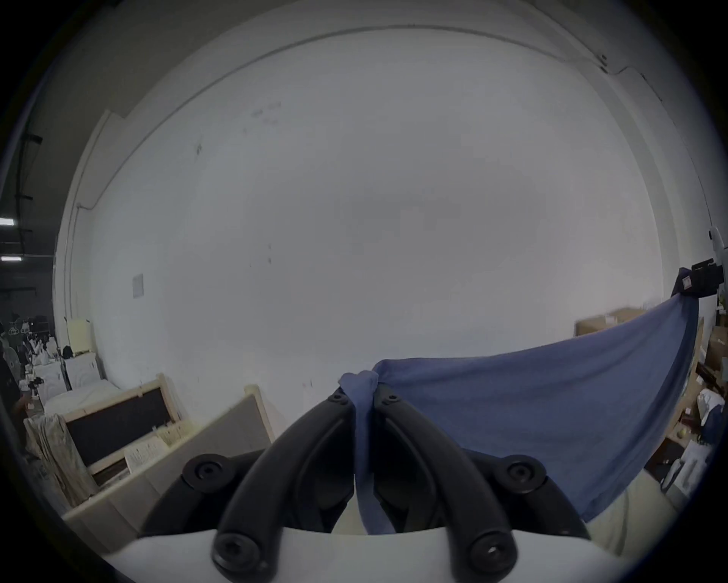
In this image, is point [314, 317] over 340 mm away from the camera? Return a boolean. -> true
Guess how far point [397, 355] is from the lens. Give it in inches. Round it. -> about 31 in
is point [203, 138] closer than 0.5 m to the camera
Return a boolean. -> false
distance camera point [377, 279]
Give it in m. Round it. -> about 0.79 m
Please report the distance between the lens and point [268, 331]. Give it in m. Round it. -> about 0.85 m
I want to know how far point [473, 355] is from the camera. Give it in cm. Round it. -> about 74 cm
